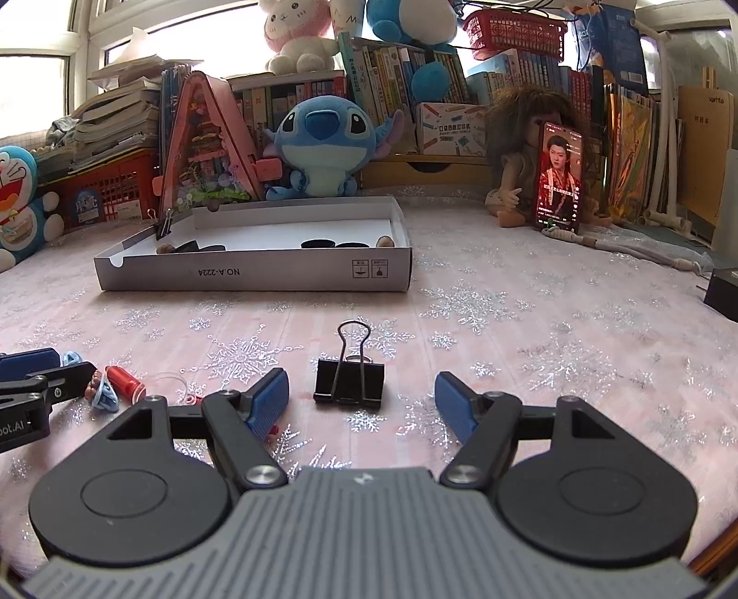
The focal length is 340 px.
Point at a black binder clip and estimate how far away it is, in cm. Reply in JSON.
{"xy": [349, 380], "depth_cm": 16.2}
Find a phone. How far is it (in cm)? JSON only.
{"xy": [559, 178], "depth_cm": 42.2}
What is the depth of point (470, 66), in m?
0.566
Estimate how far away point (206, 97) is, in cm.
39.8
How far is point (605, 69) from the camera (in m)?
0.478
